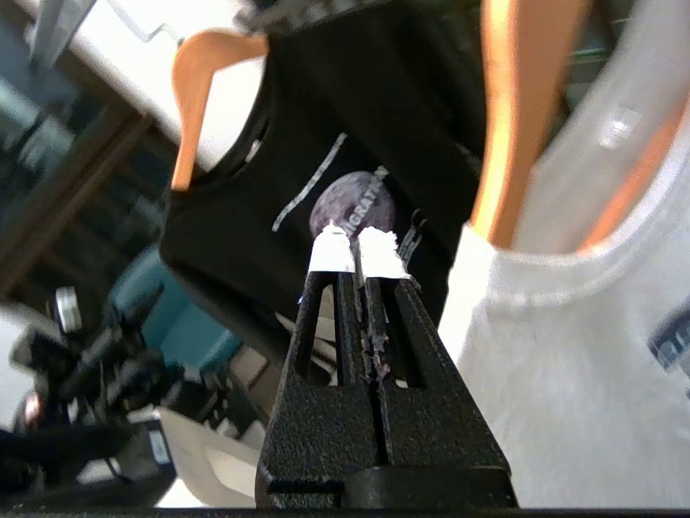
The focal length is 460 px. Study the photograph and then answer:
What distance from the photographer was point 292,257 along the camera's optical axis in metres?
0.64

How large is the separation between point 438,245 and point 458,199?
81 millimetres

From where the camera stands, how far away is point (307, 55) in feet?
1.81

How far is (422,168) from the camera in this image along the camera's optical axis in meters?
0.66

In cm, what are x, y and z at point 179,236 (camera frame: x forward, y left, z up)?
(57.9, 21.2, 2.9)

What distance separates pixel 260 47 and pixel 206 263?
274mm

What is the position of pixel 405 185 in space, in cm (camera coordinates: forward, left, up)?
(67.1, -8.5, 10.4)

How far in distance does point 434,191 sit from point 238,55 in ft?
1.07

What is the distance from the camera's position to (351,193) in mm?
623

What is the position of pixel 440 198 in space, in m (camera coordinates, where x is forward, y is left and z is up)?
(0.692, -0.140, 0.089)

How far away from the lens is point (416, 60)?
598 millimetres

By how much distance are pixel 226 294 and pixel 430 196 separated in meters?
0.32

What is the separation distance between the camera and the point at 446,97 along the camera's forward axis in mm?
626

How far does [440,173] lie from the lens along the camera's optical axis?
0.67 meters

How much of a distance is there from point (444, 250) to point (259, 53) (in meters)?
0.40

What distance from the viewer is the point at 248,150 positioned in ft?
1.90

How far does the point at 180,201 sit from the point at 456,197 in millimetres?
391

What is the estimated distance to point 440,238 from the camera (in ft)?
2.41
